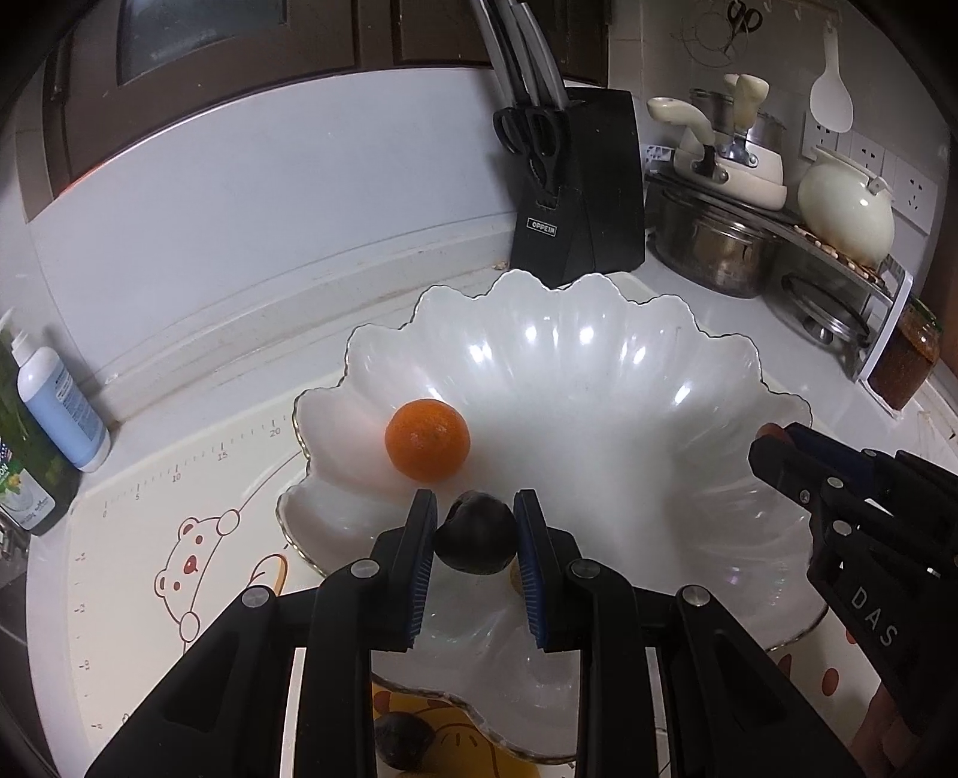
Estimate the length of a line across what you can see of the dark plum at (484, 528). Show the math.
Actual size ~ 2.6 cm
Edge pixels: (458, 571), (501, 501)
Apparent size = sqrt((501 - 458)**2 + (571 - 501)**2) = 82 px
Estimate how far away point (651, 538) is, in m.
0.18
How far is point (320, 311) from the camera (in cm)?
34.9
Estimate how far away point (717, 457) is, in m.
0.20
